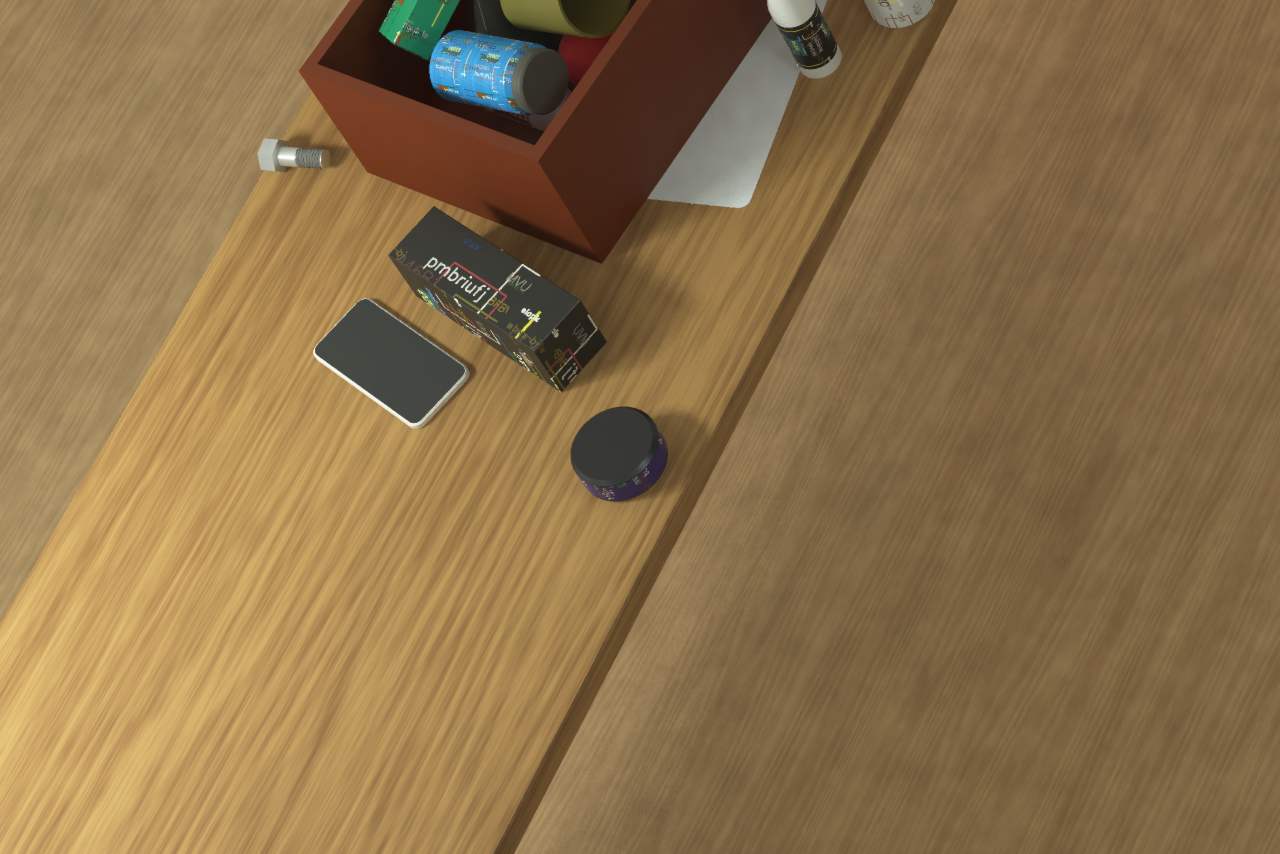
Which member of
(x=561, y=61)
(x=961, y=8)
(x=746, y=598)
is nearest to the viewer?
(x=561, y=61)

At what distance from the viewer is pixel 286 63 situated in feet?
18.076

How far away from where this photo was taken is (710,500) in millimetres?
4918

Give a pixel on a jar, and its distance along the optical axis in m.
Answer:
(498, 73), 4.006 m

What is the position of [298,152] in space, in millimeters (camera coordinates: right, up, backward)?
(-337, 271, -4268)

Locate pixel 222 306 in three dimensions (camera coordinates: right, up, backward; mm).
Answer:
(-408, 118, -4227)

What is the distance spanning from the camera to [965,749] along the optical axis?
462.8 centimetres

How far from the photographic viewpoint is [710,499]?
4.918 m

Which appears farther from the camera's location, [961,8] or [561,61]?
[961,8]

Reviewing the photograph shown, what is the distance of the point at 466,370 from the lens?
13.352ft

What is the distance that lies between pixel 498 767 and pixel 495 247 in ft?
1.705

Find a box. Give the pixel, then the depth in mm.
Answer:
(498,298), 4016 mm

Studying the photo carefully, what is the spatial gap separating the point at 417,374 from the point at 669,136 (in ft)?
1.080

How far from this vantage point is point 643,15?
4.013 metres

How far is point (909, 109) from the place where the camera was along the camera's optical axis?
5120 mm

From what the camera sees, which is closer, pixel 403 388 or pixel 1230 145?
pixel 403 388

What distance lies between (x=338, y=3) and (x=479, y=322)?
5.180 ft

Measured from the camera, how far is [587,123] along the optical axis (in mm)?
3999

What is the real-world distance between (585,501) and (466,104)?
50.5cm
